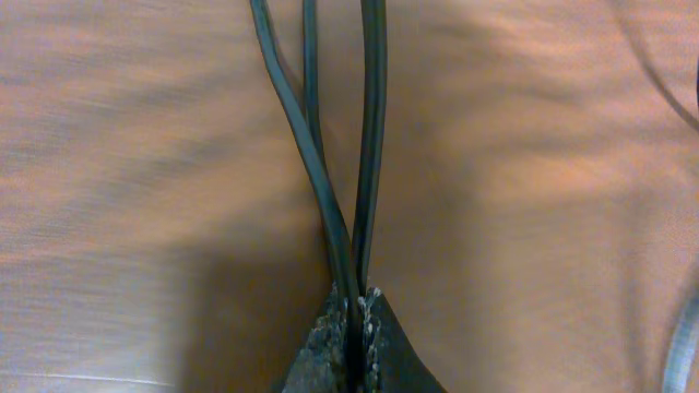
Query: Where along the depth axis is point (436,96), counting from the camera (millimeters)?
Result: 133 mm from the camera.
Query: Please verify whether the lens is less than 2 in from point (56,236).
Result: No
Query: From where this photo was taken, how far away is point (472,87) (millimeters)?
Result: I'd estimate 138 mm.
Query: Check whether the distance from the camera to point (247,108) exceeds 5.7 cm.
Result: Yes
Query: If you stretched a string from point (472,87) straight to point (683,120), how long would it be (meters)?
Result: I'd say 0.110 m.
